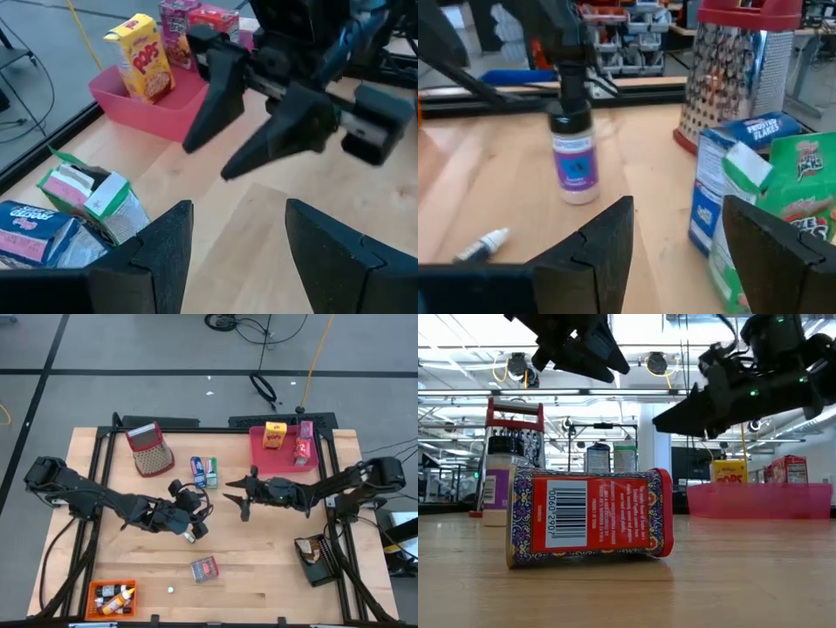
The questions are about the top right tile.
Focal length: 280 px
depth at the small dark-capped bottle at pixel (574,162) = 11.6 inches
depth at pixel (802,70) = 104.8 inches
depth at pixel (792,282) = 2.3 inches
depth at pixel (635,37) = 81.0 inches
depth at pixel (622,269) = 3.3 inches
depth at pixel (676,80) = 27.3 inches
